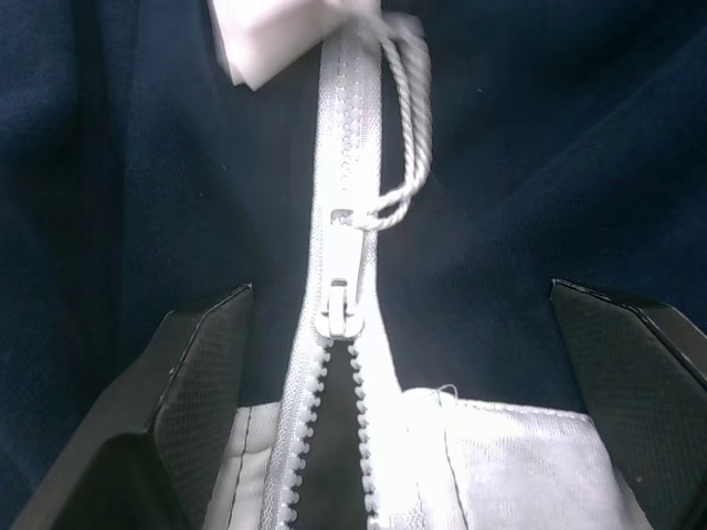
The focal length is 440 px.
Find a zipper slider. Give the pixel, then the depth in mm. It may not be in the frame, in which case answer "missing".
337,319, 95 mm
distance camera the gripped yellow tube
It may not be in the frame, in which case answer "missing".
missing
